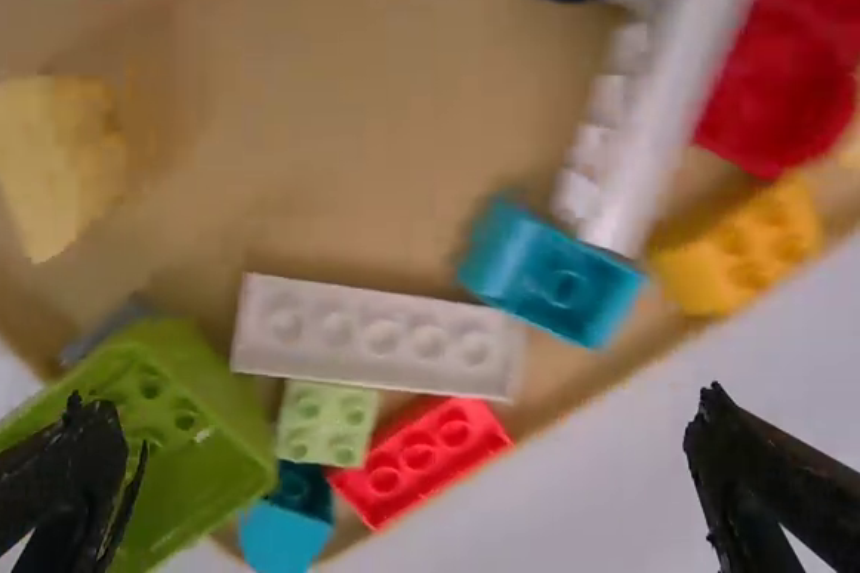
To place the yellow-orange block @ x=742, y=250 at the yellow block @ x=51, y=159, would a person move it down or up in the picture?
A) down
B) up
B
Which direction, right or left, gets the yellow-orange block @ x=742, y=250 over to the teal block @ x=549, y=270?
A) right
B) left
B
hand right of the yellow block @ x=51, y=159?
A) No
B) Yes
B
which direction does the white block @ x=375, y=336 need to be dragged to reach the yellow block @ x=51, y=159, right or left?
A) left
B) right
A
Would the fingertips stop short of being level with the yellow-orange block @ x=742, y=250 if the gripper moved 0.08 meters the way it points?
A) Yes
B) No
A
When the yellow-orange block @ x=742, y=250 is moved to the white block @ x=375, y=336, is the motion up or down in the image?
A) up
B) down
B
